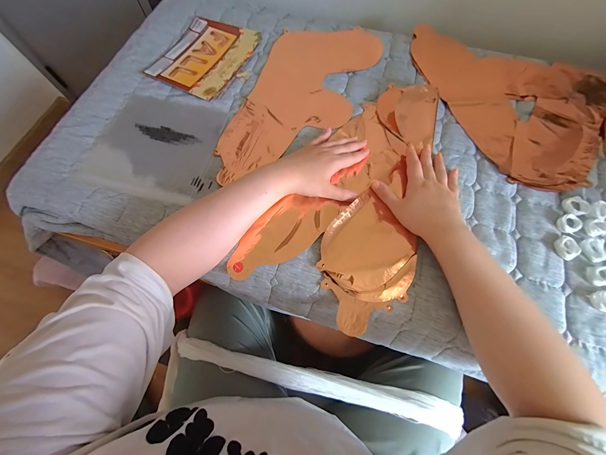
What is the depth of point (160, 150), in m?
0.445
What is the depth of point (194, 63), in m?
0.532
